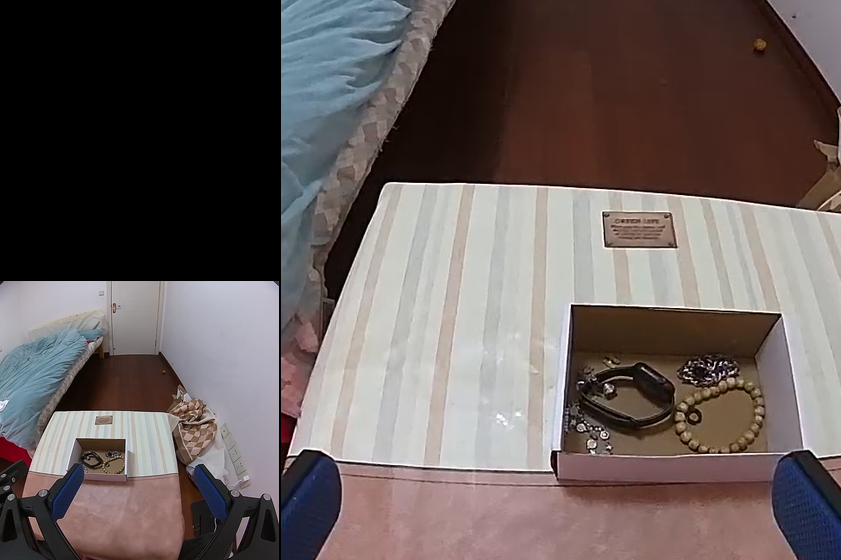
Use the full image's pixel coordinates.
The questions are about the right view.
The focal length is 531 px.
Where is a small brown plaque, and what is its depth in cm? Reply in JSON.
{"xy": [641, 230], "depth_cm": 54.0}
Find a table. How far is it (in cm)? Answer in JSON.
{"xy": [455, 318], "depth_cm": 48.3}
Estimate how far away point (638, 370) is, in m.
0.416
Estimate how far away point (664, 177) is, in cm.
124.5
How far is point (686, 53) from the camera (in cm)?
160.9
